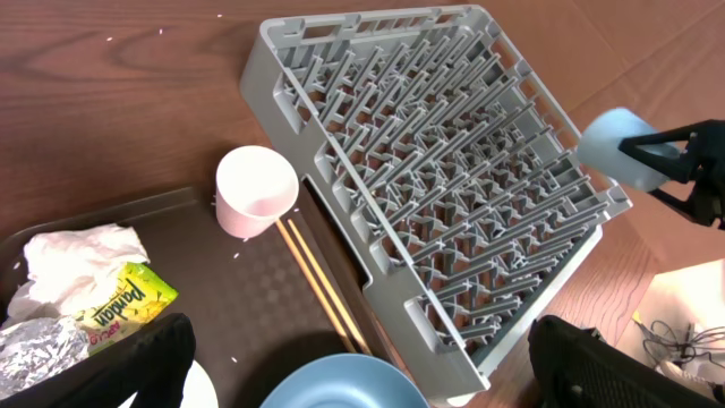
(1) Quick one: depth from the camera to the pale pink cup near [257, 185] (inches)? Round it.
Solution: Close to 15 in.
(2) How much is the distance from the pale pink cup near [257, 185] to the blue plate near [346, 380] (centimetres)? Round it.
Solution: It comes to 22 cm.
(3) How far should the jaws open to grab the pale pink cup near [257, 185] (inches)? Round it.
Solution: 3 in
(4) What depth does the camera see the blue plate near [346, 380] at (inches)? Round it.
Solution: The depth is 14 in.
